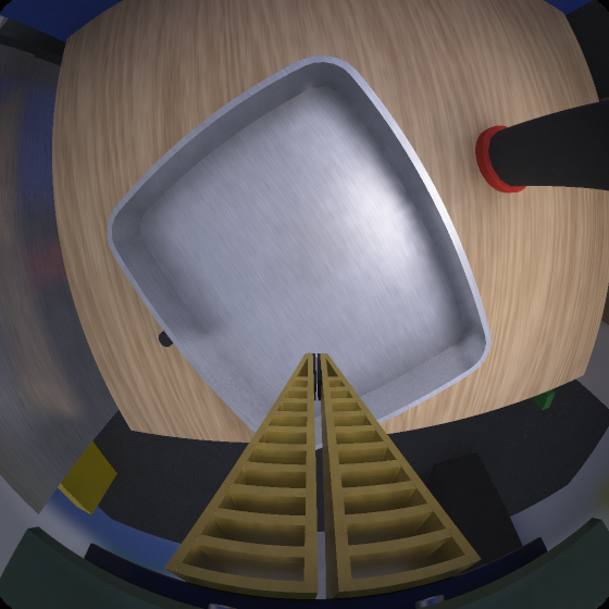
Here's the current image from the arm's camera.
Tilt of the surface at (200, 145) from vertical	0°
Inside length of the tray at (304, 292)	14.6 inches
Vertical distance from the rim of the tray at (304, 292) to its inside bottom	2.2 inches
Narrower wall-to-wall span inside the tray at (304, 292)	11.8 inches
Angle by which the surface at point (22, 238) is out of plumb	0°
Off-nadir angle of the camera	20°
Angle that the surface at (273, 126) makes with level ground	0°
